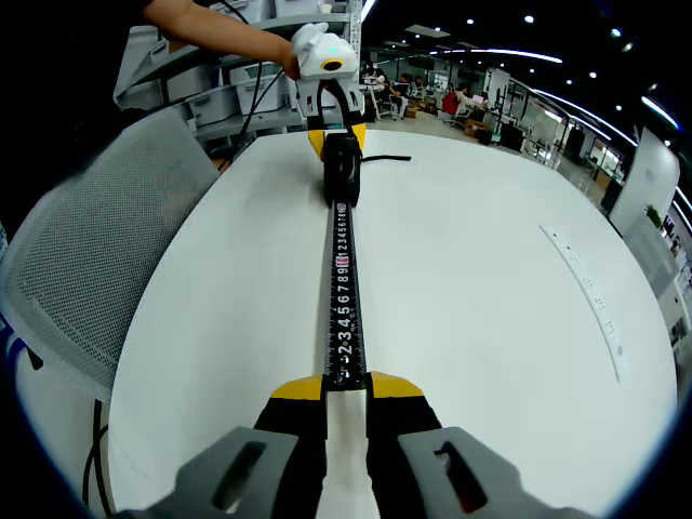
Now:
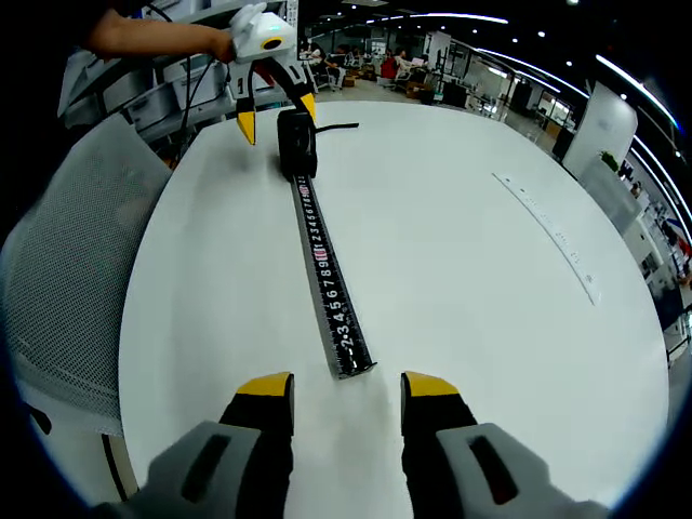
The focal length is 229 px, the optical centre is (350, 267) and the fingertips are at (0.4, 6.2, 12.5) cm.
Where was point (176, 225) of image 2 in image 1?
[213, 226]
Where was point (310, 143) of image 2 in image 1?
[354, 170]
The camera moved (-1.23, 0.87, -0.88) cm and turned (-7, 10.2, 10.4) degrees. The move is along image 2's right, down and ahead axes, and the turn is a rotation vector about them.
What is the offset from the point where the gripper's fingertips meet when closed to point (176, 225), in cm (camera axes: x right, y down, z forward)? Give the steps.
In image 1: (213, 226)
Lens distortion: too large to triangulate
Depth by eye ≈ 22.2 cm
Right of the camera ≈ -21.7 cm
Down from the camera ≈ -5.2 cm
Offset = (right, down, depth) - fingertips = (-21.7, -5.2, 22.2) - (0.4, 6.2, 12.5) = (-22.1, -11.4, 9.7) cm
Would the fingertips close on that exact spot? no
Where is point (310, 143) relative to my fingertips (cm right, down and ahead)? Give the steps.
In image 1: (354, 170)
Lens distortion: too large to triangulate
Depth by eye ≈ 24.3 cm
Right of the camera ≈ -4.8 cm
Down from the camera ≈ -14.9 cm
Offset = (right, down, depth) - fingertips = (-4.8, -14.9, 24.3) - (0.4, 6.2, 12.5) = (-5.2, -21.1, 11.8) cm
Would the fingertips close on that exact spot? no
